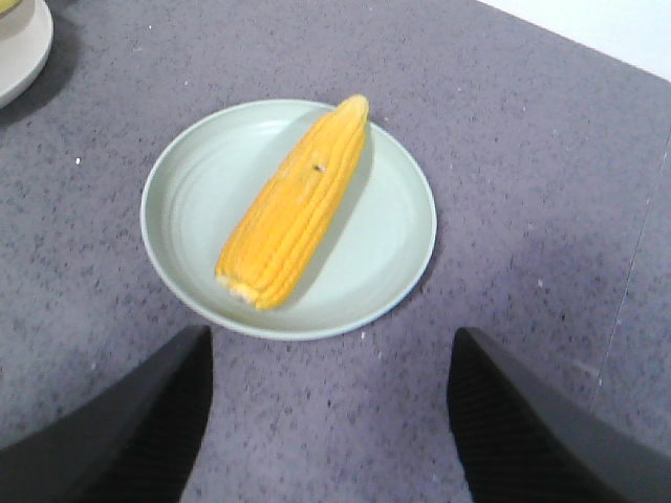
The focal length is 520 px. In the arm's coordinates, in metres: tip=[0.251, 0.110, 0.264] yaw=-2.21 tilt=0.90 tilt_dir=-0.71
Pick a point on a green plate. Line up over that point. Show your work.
Green plate: at (388, 231)
Where the gripper would land: (297, 452)
Error right in the picture ≈ 0.054 m
Error up in the picture ≈ 0.140 m
Picture right, in the arm's axes = (cos(yaw), sin(yaw)) = (cos(-2.21), sin(-2.21)) = (-0.597, -0.803)
Picture up, in the arm's axes = (-sin(yaw), cos(yaw)) = (0.803, -0.597)
Move = error right * picture right + error up * picture up = 0.054 * (-0.597, -0.803) + 0.140 * (0.803, -0.597) = (0.080, -0.127) m
New position = tip + move = (0.251, 0.110) + (0.080, -0.127) = (0.331, -0.017) m
Distance to move = sqrt(0.080^2 + (-0.127)^2) = 0.150 m
Lined up to begin with (within 0.02 m)? 0.150 >= 0.02, so no
